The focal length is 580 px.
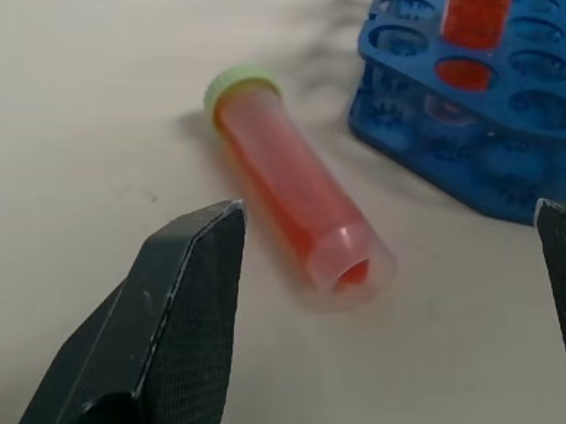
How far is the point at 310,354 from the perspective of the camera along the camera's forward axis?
178 mm

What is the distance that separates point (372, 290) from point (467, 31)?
0.12m

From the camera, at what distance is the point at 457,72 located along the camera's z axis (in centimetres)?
23.2

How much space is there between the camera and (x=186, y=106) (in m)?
0.27

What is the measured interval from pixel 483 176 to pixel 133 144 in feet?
0.49

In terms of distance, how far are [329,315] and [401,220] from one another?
55 millimetres

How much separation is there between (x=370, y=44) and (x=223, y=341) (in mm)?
178

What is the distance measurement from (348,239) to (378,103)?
0.10 meters

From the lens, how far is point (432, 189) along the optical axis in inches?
9.30

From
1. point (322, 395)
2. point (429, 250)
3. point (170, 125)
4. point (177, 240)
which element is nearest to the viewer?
point (177, 240)

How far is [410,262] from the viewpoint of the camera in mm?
207

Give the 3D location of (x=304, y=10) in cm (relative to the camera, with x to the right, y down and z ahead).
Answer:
(1.4, -12.5, 35.0)

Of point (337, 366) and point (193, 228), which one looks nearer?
point (193, 228)

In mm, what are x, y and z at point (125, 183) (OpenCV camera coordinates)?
(-62, -12, 234)

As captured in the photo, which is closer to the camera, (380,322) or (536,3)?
(380,322)

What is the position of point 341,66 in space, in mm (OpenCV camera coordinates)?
(32, -78, 303)

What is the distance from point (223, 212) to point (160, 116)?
18.4cm

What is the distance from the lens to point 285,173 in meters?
0.21

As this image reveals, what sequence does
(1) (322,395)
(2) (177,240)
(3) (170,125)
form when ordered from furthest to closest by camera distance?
(3) (170,125)
(1) (322,395)
(2) (177,240)

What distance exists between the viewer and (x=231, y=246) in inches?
3.82

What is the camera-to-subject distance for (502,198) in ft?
0.73

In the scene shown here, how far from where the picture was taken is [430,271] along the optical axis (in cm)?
20.3

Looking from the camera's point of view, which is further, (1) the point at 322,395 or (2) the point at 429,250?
(2) the point at 429,250
